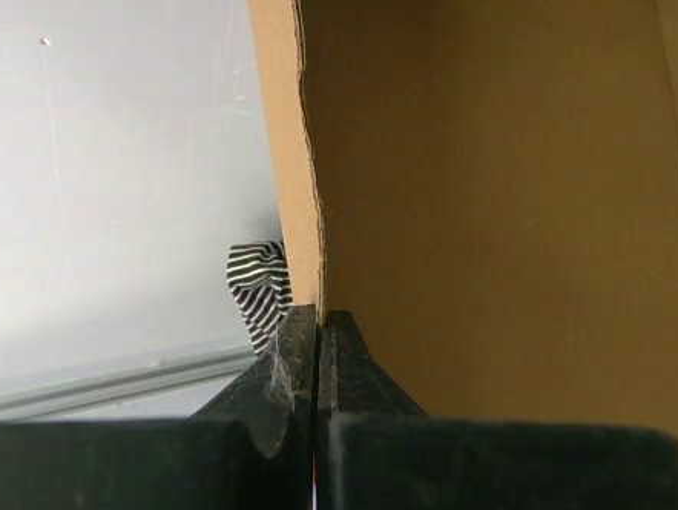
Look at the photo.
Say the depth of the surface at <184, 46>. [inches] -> Approx. 18.3 inches
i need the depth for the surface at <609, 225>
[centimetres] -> Approx. 24.2 centimetres
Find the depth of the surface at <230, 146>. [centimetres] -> Approx. 56.2 centimetres
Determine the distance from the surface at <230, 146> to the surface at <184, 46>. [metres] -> Approx. 0.116 metres
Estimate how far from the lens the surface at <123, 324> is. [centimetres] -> Approx. 70.3 centimetres
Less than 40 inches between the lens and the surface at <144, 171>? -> Yes
